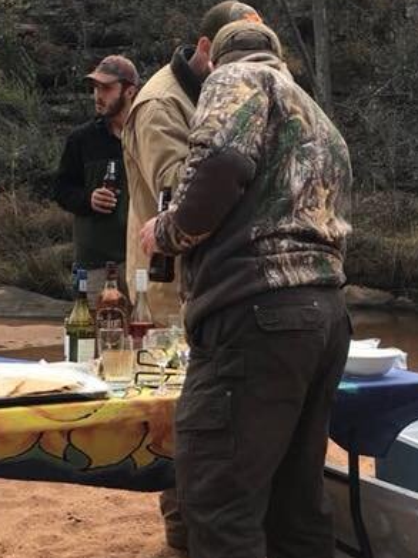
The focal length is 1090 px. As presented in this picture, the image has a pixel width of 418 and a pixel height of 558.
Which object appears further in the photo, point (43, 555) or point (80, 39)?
point (80, 39)

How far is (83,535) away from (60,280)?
9.84m

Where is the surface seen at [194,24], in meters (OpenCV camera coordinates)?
(-0.23, -4.12, 17.73)

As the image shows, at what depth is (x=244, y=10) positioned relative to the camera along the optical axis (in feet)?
10.9

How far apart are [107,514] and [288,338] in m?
2.21

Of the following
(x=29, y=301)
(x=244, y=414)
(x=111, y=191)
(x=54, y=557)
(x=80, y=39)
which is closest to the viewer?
(x=244, y=414)

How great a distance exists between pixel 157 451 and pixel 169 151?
1.26 metres

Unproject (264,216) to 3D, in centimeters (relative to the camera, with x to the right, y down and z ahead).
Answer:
(14, -16, 272)

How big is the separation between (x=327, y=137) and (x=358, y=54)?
1579 centimetres

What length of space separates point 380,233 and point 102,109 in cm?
993

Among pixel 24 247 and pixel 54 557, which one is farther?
pixel 24 247

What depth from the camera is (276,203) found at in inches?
107

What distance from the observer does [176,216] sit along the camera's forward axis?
2.70 metres

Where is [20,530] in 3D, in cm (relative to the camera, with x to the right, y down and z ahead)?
(-77, 102, 443)

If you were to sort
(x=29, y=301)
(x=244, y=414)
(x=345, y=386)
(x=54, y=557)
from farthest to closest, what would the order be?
1. (x=29, y=301)
2. (x=54, y=557)
3. (x=345, y=386)
4. (x=244, y=414)

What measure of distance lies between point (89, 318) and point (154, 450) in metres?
0.67

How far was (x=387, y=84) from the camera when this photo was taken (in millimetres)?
17085

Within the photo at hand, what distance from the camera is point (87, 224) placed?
5.28 meters

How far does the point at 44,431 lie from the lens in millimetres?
2930

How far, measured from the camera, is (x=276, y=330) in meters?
2.65

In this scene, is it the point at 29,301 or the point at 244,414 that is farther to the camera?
the point at 29,301

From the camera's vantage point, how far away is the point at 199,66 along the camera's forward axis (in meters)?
3.98

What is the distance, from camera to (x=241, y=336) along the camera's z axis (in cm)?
266
